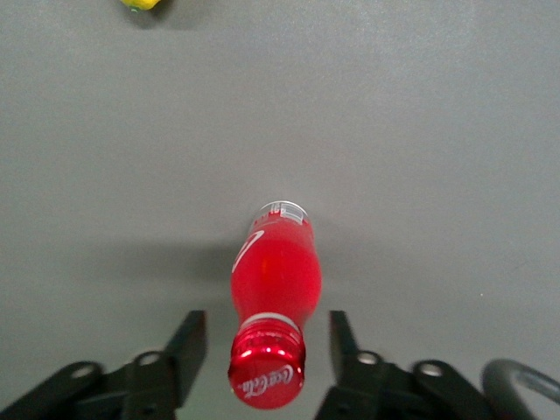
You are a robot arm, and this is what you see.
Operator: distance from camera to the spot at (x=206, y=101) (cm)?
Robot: 27.0 cm
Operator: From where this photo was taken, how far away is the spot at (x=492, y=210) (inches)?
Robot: 11.5 in
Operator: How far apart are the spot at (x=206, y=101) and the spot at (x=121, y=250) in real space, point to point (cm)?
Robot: 15.0 cm
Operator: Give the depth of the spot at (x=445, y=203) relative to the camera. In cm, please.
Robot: 29.0 cm
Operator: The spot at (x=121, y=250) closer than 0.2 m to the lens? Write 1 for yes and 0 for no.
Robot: 0
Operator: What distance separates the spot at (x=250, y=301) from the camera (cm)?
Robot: 14.3 cm
